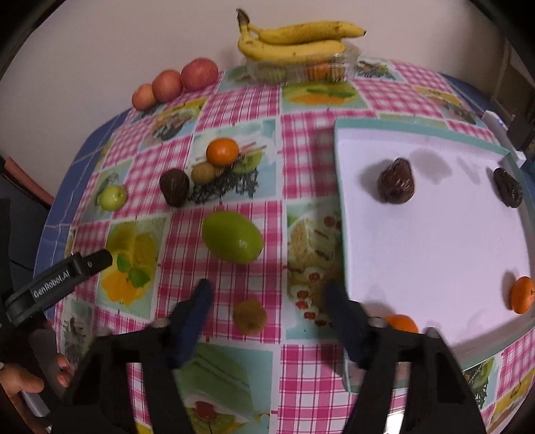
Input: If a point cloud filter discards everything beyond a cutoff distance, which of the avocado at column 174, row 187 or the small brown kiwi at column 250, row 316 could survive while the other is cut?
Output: the small brown kiwi
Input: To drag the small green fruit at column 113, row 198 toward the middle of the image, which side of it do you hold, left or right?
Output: right
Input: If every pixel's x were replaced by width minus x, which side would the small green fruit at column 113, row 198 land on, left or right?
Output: right
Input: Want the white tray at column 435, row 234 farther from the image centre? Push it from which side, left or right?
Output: left
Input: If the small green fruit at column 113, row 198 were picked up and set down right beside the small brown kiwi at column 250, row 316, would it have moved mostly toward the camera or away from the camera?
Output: toward the camera
